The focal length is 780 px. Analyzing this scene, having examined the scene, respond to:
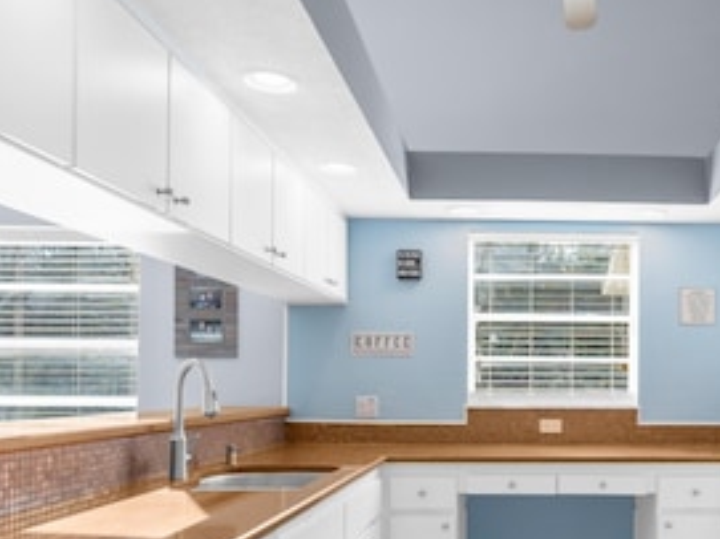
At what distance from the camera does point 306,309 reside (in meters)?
4.59

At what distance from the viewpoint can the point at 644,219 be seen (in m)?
4.15

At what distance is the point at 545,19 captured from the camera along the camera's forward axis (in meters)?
4.52

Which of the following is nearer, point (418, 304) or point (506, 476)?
point (506, 476)

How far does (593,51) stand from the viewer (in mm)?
4445

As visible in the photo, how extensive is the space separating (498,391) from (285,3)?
282 cm

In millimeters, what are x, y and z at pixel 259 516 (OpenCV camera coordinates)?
(-255, 657, 2114)

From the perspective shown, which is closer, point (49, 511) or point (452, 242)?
point (49, 511)

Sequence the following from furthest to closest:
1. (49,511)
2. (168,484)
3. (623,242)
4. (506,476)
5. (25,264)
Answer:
(25,264), (623,242), (506,476), (168,484), (49,511)

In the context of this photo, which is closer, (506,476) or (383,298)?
(506,476)

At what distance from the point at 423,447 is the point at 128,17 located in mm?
2741

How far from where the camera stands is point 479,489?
364 cm

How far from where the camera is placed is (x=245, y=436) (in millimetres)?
3793

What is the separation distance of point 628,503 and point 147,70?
326 cm

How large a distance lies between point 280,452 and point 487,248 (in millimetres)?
1622

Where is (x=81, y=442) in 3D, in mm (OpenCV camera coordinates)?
(-762, 505, 2420)

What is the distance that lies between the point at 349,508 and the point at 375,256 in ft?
5.87

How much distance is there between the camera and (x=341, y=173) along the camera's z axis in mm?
3644

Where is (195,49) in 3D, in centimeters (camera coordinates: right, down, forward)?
(-42, -59, 241)

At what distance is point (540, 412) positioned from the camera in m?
4.25

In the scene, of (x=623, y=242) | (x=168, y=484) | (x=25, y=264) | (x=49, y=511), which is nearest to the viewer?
(x=49, y=511)

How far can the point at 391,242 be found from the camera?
4517 mm

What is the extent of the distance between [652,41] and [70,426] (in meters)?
3.55
